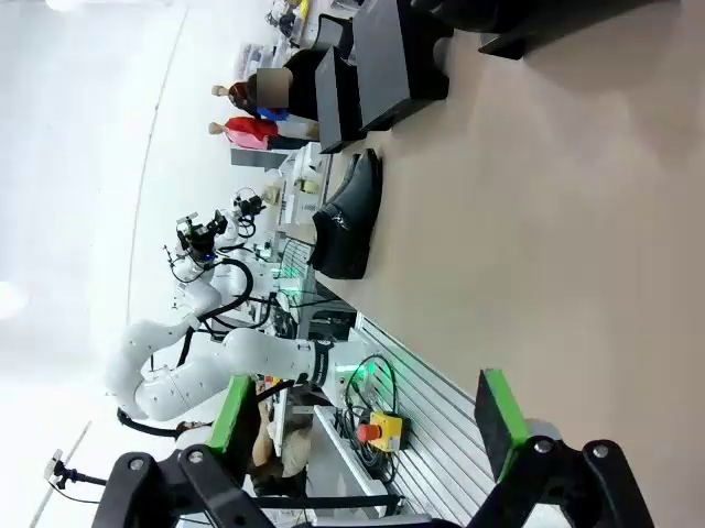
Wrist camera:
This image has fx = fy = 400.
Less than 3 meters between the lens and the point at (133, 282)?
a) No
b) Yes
a)

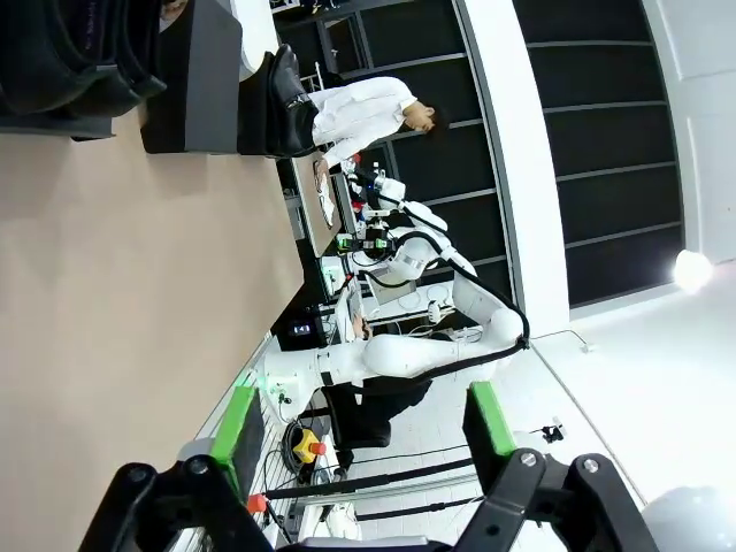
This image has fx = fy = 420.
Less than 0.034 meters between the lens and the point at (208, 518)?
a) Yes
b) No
b)

